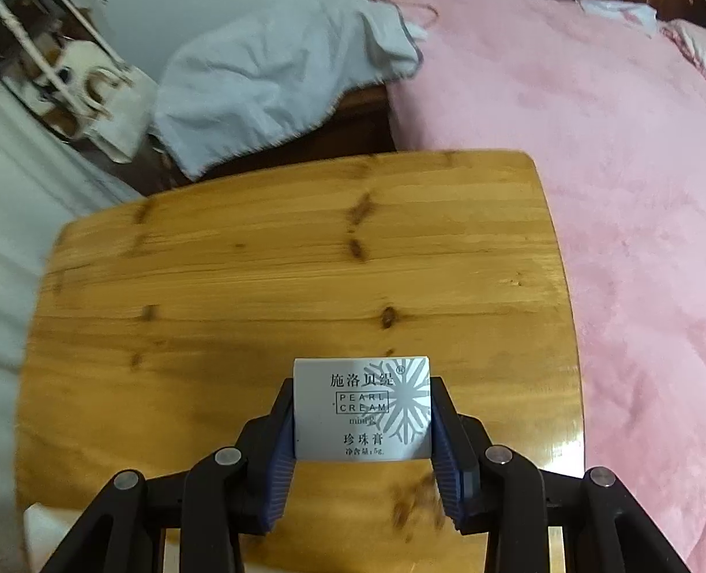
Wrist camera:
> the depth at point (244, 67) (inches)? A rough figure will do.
23 in
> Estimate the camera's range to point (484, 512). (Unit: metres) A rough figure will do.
0.06 m
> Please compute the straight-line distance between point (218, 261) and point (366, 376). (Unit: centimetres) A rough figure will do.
25 cm
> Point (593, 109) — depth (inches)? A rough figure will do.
17 in
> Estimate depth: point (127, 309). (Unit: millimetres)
317 mm
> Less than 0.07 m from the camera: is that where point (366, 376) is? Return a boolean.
false
